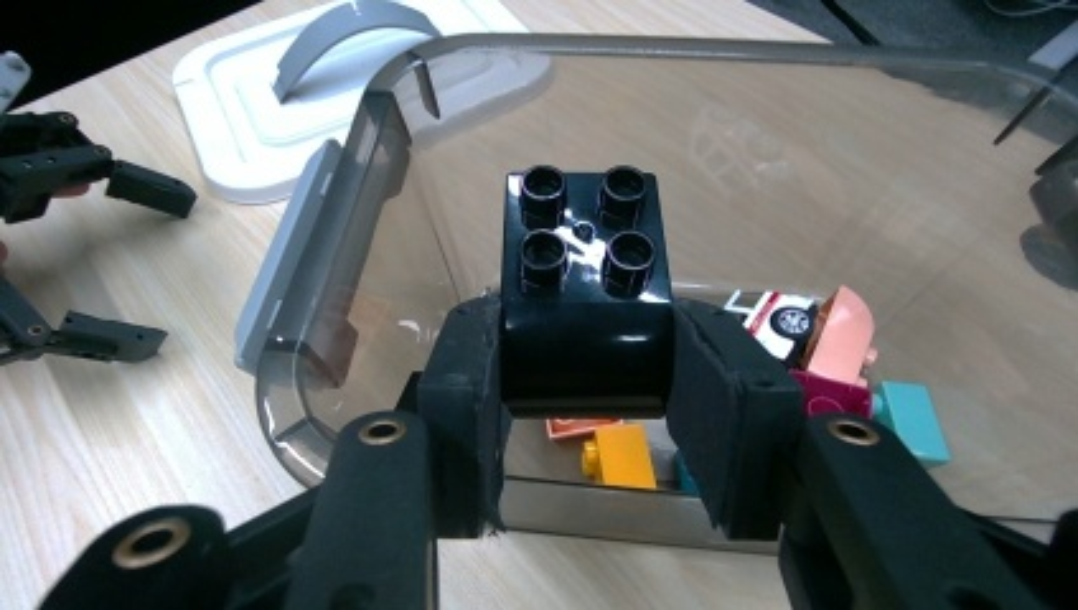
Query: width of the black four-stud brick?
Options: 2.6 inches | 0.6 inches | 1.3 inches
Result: 1.3 inches
